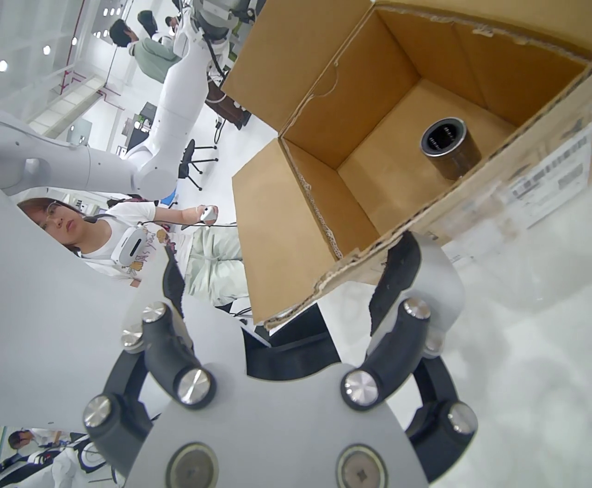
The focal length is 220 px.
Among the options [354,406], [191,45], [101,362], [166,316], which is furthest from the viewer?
[191,45]

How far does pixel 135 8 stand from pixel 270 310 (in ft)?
21.679

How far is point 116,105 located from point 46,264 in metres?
6.630

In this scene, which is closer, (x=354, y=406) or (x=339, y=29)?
(x=354, y=406)

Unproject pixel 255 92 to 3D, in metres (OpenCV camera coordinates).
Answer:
(-0.046, -0.233, 0.339)

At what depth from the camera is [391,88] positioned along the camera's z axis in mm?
364

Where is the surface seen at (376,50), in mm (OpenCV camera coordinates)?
(143, -292, 314)

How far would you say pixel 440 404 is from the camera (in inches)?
2.48

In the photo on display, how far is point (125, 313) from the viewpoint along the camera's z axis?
12.26 inches

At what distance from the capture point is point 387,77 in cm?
34.9

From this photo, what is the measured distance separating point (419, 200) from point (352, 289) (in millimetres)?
186

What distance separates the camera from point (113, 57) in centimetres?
435.8

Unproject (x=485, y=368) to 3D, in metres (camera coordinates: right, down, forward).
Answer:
(0.227, 0.146, 0.223)

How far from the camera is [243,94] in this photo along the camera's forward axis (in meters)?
0.339

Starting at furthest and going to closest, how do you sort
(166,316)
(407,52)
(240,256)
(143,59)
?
(143,59)
(240,256)
(407,52)
(166,316)

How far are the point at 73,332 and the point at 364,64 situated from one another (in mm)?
563

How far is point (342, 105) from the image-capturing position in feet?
1.220

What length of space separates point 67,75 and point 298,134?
6.982 m

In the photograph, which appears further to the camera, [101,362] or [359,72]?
[359,72]

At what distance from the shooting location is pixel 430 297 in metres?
0.074

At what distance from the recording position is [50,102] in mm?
4091

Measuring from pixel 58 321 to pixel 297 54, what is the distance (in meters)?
0.487

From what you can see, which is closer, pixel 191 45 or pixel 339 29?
pixel 339 29
